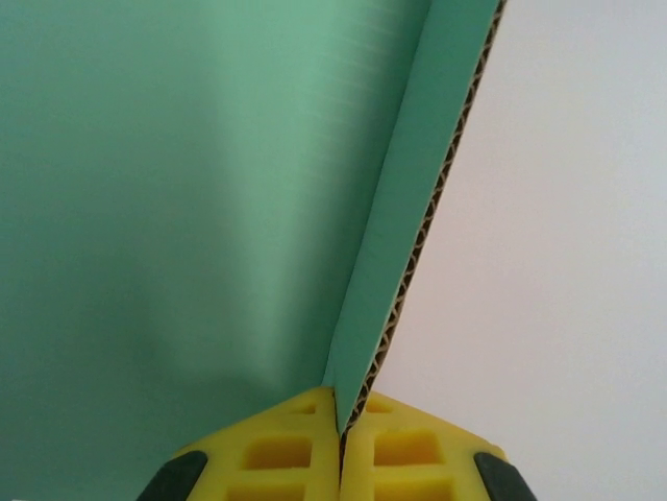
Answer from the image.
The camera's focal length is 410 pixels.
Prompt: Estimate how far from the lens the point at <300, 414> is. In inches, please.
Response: 3.0

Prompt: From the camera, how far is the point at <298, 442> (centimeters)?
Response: 7.0

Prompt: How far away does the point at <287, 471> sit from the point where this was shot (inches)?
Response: 2.3

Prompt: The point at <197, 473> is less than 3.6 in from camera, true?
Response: Yes.

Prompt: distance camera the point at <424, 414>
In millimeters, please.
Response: 77

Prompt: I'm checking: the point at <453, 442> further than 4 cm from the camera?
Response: Yes.

